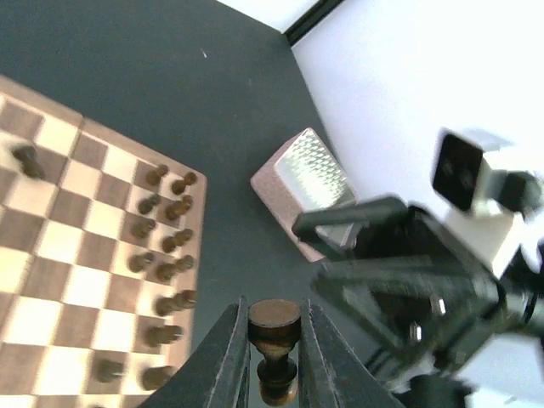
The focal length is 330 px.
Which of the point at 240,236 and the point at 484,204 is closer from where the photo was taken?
the point at 484,204

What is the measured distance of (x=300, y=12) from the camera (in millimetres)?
792

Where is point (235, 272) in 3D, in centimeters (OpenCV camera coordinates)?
(-4.7, 8.3, 41.6)

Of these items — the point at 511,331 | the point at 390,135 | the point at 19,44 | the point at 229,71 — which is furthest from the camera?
the point at 390,135

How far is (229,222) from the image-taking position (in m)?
0.441

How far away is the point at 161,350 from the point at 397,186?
60.2 centimetres

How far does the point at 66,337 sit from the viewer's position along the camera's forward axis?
0.244 meters

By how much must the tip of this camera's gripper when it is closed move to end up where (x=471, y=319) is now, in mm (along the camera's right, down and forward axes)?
(103, 26, 78)

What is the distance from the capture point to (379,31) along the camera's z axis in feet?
2.361

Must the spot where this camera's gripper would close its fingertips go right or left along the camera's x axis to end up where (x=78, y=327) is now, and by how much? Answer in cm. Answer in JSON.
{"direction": "left", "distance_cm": 15.0}

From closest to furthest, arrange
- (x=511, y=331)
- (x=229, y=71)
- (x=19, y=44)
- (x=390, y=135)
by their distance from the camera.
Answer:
1. (x=511, y=331)
2. (x=19, y=44)
3. (x=229, y=71)
4. (x=390, y=135)

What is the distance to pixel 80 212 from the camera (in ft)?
0.931

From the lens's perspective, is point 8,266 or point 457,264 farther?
point 8,266

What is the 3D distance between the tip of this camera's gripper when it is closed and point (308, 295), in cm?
42.2

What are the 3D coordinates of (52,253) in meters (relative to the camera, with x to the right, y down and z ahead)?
(-0.173, 0.037, 0.257)

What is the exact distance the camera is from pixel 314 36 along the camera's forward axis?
2.670 ft

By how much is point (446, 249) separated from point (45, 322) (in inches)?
10.88

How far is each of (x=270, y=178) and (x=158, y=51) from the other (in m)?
0.237

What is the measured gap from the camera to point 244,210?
1.541 feet

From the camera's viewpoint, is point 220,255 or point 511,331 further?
point 220,255

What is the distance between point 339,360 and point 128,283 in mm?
273

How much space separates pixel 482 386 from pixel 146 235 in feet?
2.318

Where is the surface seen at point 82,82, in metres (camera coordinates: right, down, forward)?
(-0.208, -0.135, 0.359)

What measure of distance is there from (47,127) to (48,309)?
6.18 inches

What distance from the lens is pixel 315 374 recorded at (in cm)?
6.1

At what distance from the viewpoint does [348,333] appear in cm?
53.7

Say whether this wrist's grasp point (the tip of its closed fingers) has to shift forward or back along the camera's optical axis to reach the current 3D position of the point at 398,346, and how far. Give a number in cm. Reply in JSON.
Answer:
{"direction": "forward", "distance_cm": 8.7}
